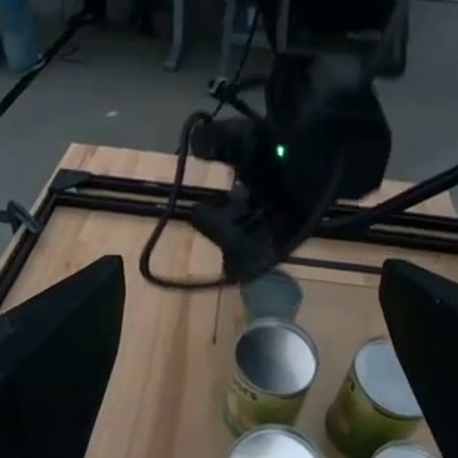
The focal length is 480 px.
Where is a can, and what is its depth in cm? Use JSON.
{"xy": [273, 352], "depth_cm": 37.7}
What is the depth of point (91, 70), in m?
3.002
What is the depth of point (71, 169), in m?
0.900
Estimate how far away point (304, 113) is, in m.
0.274
